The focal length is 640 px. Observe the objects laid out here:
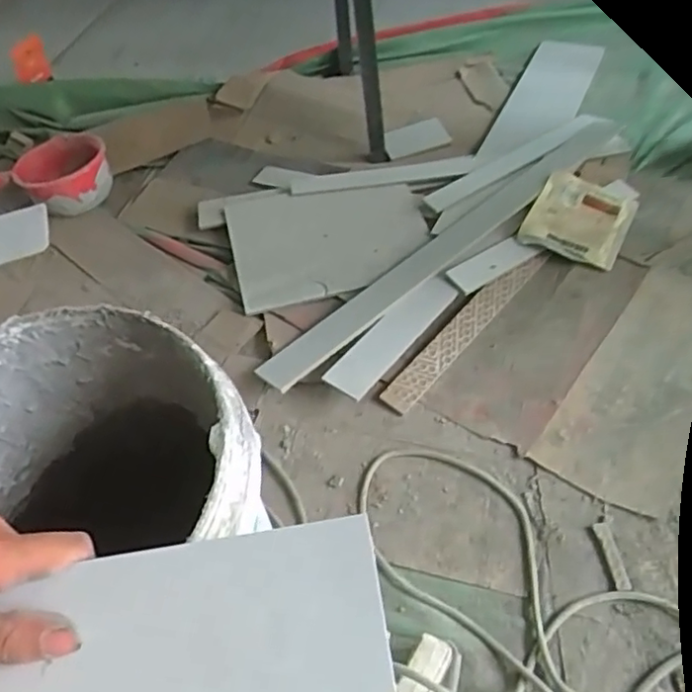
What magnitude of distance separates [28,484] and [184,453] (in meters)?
0.158

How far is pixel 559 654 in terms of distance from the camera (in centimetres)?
65.6

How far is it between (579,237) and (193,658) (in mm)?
898

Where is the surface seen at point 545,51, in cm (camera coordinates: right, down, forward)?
(48.2, -71.2, 154.0)

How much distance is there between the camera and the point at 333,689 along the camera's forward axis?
0.312 m

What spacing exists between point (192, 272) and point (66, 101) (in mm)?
692

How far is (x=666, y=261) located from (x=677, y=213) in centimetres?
13.0

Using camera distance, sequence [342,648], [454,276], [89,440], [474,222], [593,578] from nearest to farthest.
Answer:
[342,648] < [89,440] < [593,578] < [454,276] < [474,222]

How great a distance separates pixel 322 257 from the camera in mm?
1059

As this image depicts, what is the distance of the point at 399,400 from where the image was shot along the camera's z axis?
0.871 m

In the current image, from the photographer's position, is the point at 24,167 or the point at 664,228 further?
the point at 24,167

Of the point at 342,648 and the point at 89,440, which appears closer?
the point at 342,648

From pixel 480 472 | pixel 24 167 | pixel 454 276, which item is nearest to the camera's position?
pixel 480 472

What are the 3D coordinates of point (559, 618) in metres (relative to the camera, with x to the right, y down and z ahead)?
(0.226, 0.289, 0.675)

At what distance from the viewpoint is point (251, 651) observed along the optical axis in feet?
1.091

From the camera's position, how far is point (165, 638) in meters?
0.344

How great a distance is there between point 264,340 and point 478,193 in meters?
0.499

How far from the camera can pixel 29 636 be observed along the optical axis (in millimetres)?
330

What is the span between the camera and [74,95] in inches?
58.55

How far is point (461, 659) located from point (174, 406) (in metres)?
0.389

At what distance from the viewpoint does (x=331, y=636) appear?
332 mm

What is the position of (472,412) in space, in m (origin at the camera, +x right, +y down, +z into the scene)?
(0.168, 0.089, 0.850)

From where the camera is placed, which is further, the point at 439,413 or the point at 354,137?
the point at 354,137
